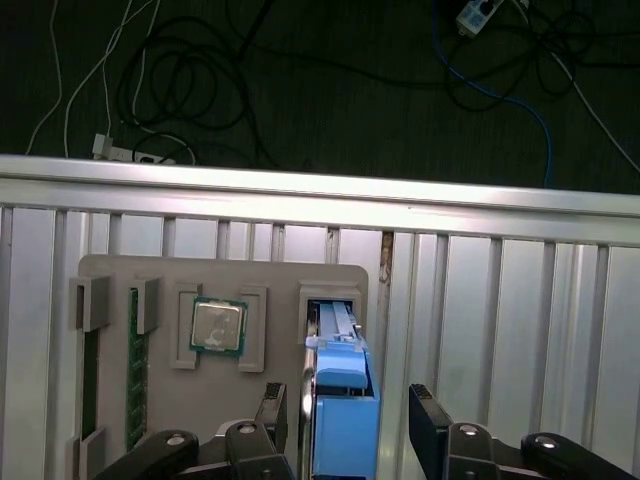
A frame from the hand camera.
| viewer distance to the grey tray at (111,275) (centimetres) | 28.1 |
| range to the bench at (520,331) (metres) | 0.293 |
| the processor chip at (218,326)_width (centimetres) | 3.7 |
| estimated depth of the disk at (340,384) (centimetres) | 12.9 |
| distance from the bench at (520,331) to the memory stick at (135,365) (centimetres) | 27.6 |
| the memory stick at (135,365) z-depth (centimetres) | 26.4 |
